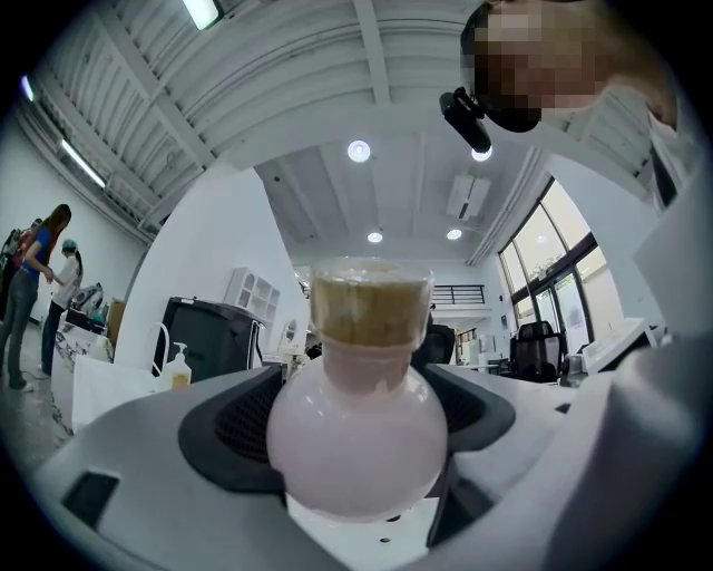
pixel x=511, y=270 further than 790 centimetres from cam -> nope
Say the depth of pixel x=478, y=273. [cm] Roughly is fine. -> 594 centimetres
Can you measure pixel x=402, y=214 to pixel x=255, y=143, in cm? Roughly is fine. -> 552 centimetres
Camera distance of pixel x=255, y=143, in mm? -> 1157 millimetres
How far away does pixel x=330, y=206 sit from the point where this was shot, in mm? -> 5815 millimetres
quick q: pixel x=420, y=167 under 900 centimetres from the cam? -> yep
